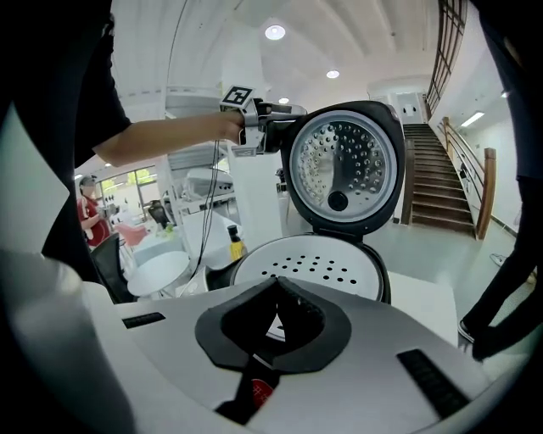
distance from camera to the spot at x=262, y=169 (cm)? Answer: The depth is 85.8 centimetres.
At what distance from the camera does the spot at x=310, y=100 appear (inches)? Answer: 201.1 inches or so.
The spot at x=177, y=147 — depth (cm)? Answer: Close to 20.9 centimetres.
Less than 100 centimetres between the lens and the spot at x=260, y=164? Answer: yes
